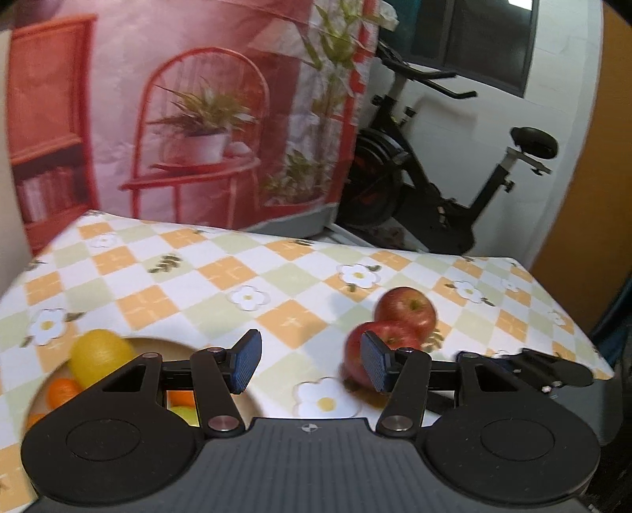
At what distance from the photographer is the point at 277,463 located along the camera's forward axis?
4.8cm

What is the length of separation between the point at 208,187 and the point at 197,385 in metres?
0.822

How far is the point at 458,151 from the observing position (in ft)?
4.032

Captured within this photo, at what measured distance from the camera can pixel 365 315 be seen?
12.95 inches

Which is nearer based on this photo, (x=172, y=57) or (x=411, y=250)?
(x=172, y=57)

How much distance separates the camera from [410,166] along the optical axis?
1175mm

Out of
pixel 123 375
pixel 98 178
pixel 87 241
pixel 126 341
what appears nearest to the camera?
pixel 123 375

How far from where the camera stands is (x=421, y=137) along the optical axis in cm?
133.3

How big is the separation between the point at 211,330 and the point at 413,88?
153.2cm

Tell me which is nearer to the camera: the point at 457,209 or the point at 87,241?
the point at 87,241

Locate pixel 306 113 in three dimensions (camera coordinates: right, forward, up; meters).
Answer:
(-0.011, 0.936, 0.534)

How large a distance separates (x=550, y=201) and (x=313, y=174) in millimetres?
1095

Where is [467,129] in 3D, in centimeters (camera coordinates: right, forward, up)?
(75.3, 115.8, 65.7)

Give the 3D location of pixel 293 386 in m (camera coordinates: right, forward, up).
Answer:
(-0.013, 0.237, -0.102)

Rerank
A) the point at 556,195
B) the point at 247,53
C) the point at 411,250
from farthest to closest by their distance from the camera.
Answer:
the point at 411,250 → the point at 556,195 → the point at 247,53

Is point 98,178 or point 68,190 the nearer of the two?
point 68,190

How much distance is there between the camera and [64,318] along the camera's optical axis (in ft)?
0.752

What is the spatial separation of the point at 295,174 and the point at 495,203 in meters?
0.959

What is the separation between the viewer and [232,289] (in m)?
0.327

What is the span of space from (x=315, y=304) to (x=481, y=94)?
1370 mm

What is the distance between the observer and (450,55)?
114.0cm

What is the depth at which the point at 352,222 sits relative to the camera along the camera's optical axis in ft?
4.797

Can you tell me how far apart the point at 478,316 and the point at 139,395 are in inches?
16.01
